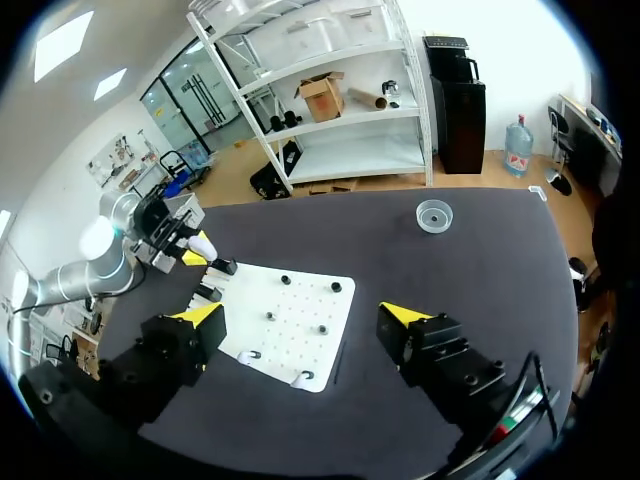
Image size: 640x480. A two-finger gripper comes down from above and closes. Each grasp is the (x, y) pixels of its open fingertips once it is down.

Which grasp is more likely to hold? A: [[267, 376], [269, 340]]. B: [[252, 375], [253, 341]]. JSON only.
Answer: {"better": "B", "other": "misses"}

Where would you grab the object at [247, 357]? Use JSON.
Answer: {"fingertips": [[253, 346], [253, 370]]}

